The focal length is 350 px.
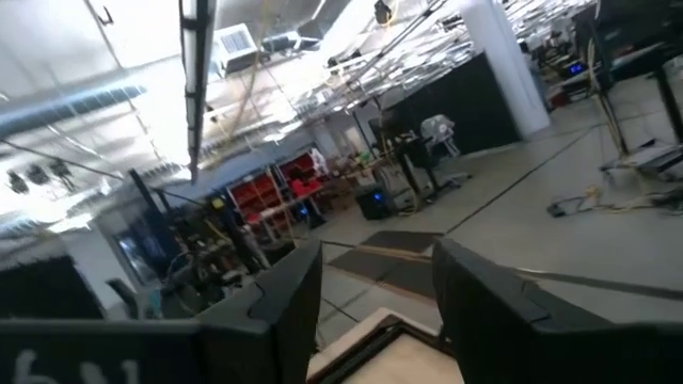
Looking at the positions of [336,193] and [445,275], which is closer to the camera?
[445,275]

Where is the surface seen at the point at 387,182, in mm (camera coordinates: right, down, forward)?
(635, -182, 5439)

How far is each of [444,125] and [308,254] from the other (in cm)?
590.8

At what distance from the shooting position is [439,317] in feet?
7.759

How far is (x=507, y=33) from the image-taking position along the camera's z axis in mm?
5207

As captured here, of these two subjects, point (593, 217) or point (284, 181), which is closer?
point (593, 217)

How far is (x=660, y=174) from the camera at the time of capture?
2.923 meters

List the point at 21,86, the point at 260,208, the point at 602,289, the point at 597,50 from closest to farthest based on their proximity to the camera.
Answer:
the point at 602,289 < the point at 597,50 < the point at 21,86 < the point at 260,208

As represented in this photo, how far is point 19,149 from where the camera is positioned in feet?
12.274

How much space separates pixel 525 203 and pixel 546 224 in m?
0.679

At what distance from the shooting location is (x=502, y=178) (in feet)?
15.376

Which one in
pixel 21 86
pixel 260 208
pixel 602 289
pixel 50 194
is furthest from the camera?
pixel 260 208

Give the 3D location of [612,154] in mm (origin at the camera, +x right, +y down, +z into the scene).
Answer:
(2962, -452, 3806)

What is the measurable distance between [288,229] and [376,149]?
1917 millimetres

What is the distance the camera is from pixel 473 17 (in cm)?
521.2

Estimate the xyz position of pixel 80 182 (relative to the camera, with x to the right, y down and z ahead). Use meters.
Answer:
(-3.279, -0.141, 4.159)

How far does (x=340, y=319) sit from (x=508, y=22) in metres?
5.034

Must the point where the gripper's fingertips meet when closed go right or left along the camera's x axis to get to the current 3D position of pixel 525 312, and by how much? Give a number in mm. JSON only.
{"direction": "right", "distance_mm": 21}

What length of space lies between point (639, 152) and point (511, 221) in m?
1.406

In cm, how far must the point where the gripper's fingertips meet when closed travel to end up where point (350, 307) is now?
315.9

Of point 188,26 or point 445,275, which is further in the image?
point 188,26

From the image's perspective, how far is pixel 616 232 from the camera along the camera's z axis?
2.429 meters

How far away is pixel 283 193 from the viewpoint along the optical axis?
5.487m

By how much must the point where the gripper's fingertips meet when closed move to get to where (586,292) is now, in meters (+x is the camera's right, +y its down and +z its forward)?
(1.390, 0.560, 1.885)

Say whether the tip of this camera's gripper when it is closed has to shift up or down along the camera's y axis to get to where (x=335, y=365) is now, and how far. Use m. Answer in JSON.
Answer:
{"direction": "down", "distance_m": 0.413}

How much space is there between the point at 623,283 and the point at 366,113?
441.7 cm

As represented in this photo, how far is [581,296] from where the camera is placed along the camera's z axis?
1983 mm
